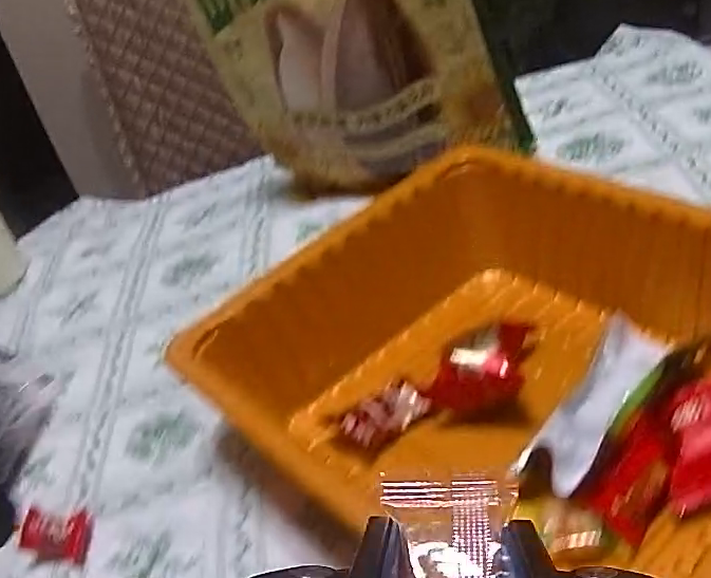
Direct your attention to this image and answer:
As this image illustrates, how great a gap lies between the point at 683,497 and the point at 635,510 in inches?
0.77

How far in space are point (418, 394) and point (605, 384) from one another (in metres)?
0.09

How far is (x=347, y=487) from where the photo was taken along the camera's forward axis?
0.27 metres

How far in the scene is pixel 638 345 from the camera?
14.22 inches

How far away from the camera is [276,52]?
0.52 m

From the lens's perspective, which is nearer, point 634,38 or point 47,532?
point 47,532

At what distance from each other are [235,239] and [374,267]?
0.20 metres

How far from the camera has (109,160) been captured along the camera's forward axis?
61.04 inches

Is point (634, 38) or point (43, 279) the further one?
point (634, 38)

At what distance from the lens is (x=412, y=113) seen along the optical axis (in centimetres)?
52.4

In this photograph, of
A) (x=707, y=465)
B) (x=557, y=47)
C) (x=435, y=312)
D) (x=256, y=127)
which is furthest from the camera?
(x=557, y=47)

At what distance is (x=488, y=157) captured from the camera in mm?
438

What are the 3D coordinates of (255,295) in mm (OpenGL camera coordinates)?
(-50, -3, -394)

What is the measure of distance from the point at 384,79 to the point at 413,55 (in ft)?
0.09

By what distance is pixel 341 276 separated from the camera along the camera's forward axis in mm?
416

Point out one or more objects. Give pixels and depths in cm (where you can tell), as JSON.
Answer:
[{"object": "seed bag", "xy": [357, 21], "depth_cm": 48.7}, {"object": "small clear candy", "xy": [457, 571]}]

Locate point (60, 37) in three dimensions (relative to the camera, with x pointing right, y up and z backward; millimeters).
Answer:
(-571, 484, -1392)

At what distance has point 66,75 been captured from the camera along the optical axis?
4.719ft
